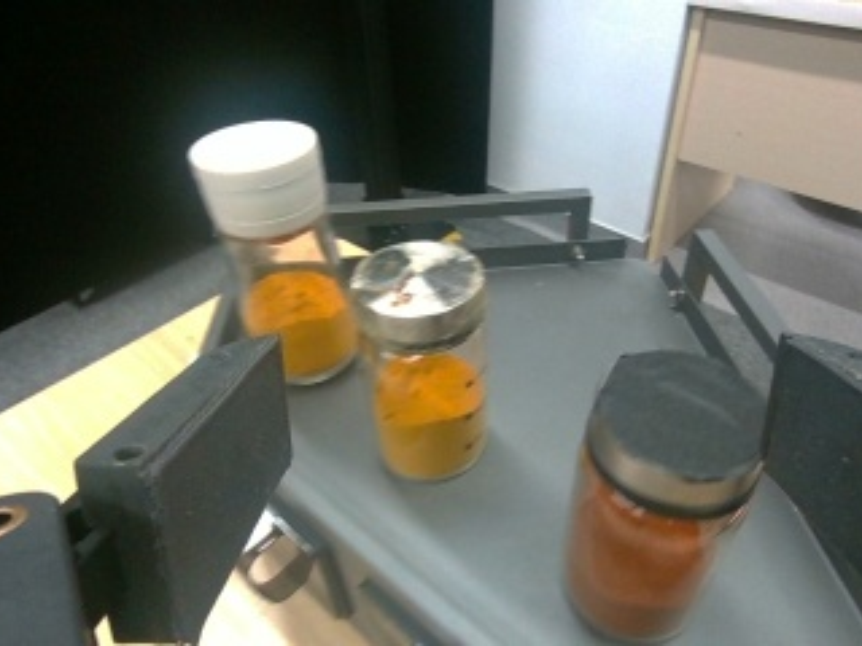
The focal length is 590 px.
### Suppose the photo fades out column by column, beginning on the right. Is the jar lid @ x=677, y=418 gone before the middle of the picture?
yes

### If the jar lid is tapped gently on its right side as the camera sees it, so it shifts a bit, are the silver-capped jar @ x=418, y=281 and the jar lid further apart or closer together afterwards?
closer together

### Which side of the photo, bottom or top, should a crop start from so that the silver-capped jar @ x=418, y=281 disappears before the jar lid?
top

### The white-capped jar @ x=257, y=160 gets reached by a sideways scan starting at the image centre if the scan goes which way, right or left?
left

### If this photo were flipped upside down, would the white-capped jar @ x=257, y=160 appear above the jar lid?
no

